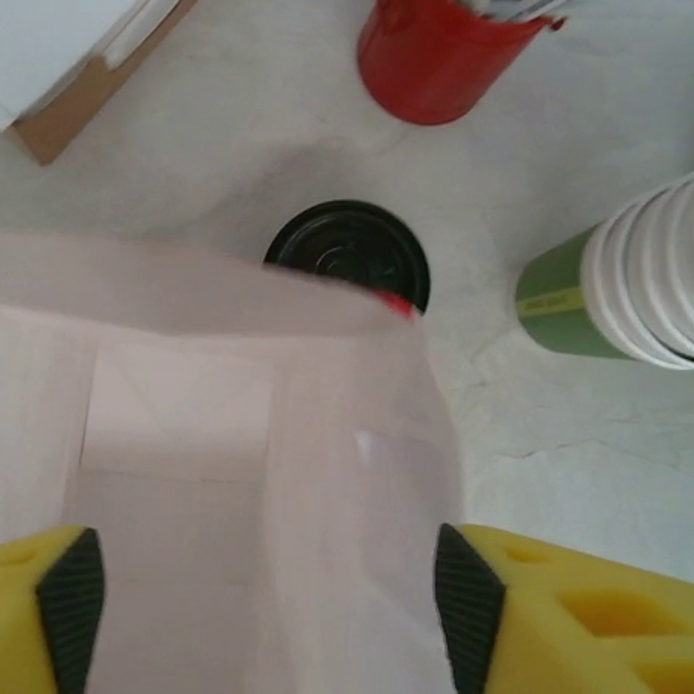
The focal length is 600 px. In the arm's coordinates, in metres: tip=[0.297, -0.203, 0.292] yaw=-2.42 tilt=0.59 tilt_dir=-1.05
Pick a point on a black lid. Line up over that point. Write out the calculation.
Black lid: at (350, 254)
Spot straight below the gripper: (206, 442)
Offset right in the image ≈ 0.078 m
Offset up in the image ≈ 0.105 m
Image right, in the arm's axes = (cos(yaw), sin(yaw)) = (cos(-2.42), sin(-2.42)) = (-0.751, -0.661)
Image up, in the arm's axes = (-sin(yaw), cos(yaw)) = (0.661, -0.751)
Move = offset right * image right + offset up * image up = 0.078 * (-0.751, -0.661) + 0.105 * (0.661, -0.751) = (0.011, -0.130) m
New position = tip + move = (0.297, -0.203) + (0.011, -0.130) = (0.308, -0.333) m
Distance to move = sqrt(0.011^2 + (-0.130)^2) = 0.130 m
Lined up to begin with (within 0.02 m)? 0.130 >= 0.02, so no
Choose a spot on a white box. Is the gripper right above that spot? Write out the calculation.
White box: at (14, 26)
Spot straight below the gripper: (206, 442)
Offset right in the image ≈ -0.105 m
Offset up in the image ≈ 0.220 m
Image right, in the arm's axes = (cos(yaw), sin(yaw)) = (cos(-2.42), sin(-2.42)) = (-0.751, -0.661)
Image up, in the arm's axes = (-sin(yaw), cos(yaw)) = (0.661, -0.751)
Move = offset right * image right + offset up * image up = -0.105 * (-0.751, -0.661) + 0.220 * (0.661, -0.751) = (0.224, -0.096) m
New position = tip + move = (0.297, -0.203) + (0.224, -0.096) = (0.521, -0.299) m
Distance to move = sqrt(0.224^2 + (-0.096)^2) = 0.244 m
Lined up (within 0.02 m)? 0.244 >= 0.02, so no
